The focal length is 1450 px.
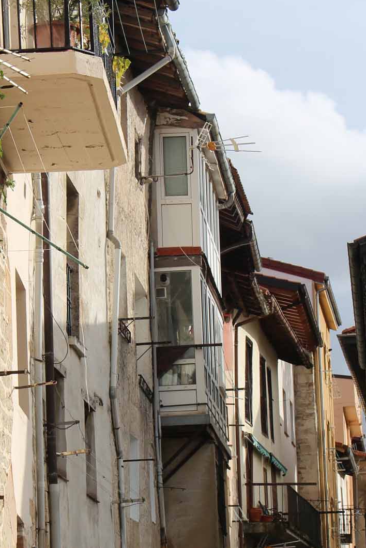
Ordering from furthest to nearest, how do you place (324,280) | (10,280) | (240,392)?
(324,280) → (240,392) → (10,280)

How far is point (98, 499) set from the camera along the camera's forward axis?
18.4 metres

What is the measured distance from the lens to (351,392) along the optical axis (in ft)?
202

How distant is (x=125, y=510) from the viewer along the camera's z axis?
802 inches

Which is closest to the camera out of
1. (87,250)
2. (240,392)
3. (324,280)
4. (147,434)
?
(87,250)

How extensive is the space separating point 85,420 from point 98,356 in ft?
4.71

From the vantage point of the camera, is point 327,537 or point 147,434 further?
point 327,537

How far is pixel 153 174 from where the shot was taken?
80.4 feet

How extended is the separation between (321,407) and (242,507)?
14.9 meters

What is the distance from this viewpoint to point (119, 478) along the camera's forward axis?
2019cm

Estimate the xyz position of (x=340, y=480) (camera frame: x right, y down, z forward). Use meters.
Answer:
(6.06, 7.94, 55.60)

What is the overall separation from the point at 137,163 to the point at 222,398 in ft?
17.1

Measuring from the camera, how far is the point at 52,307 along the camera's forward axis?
16.1 m

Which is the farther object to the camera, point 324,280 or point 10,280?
point 324,280

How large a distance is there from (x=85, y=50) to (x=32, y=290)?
388cm

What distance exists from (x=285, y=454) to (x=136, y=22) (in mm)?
21412

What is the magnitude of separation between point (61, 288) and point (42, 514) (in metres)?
3.12

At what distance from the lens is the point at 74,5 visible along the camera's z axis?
1247cm

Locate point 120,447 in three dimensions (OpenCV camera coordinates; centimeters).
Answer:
(-87, 243, 2008)

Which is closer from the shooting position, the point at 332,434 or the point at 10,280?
the point at 10,280

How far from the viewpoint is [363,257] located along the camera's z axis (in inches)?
699

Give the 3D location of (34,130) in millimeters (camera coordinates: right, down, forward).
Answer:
(-1303, -1260, 12778)

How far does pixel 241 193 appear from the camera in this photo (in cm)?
2931
